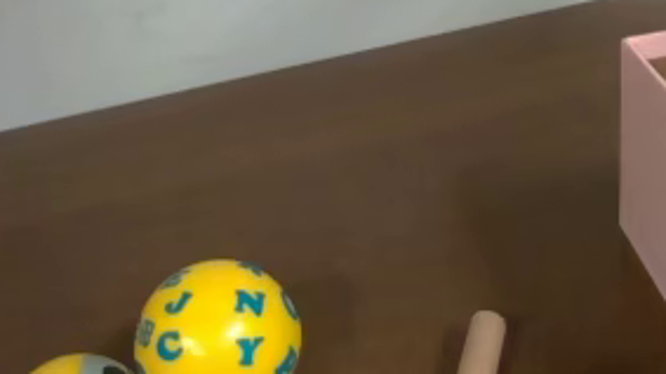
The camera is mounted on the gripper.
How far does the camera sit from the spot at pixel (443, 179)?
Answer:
44.6 centimeters, roughly.
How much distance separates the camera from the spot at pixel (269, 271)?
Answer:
40.6 centimeters, roughly.
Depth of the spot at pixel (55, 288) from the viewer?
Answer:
42.8 centimeters or so.
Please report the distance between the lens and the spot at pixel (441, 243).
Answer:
About 39.8 centimeters from the camera.
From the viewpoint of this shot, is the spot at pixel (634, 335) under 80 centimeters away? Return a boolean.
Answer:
True
